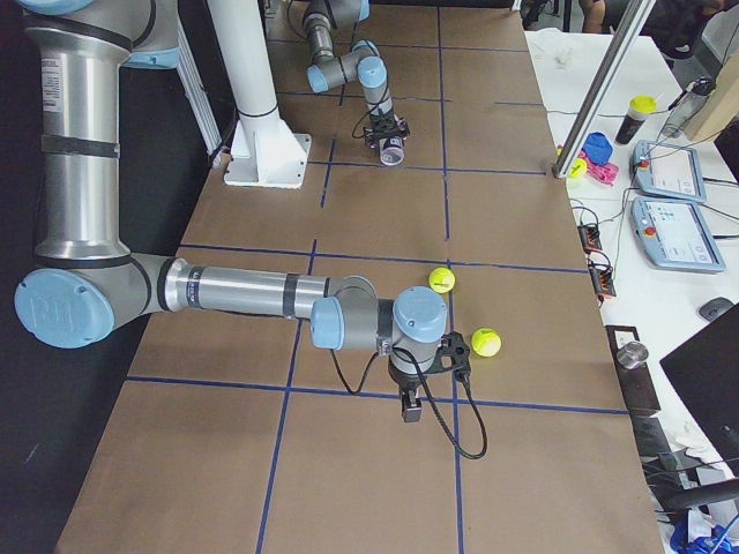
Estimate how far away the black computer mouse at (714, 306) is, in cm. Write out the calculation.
Opposite edges: (701, 315), (726, 298)
Actual span: about 8.4 cm
Span in the image = sqrt((726 - 701)^2 + (315 - 298)^2) = 30 px
Focal length: about 430 px
Depth = focal length * actual span / span in the image = 430 * 8.4 / 30 = 120.4 cm
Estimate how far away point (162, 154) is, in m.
1.29
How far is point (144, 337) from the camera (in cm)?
110.2
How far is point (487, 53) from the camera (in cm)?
189.4
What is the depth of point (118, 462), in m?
0.93
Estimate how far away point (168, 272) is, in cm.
71.3
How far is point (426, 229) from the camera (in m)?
1.31
